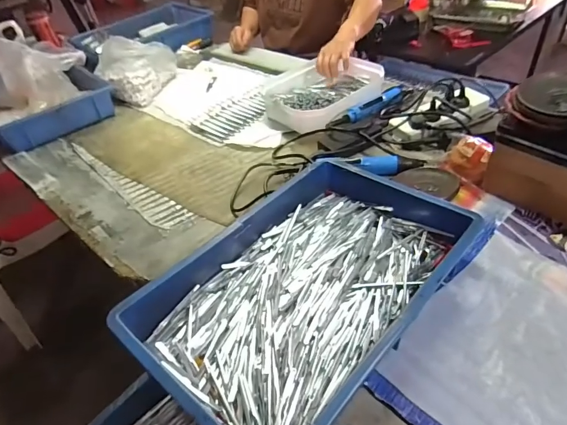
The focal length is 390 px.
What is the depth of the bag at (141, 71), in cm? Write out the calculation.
Edge pixels: (94, 70), (177, 70)
Actual span ≈ 23.6 cm
Span in the image = 177 - 94 = 83 px
Depth = focal length × actual span / span in the image = 390 × 23.6 / 83 = 110.9 cm
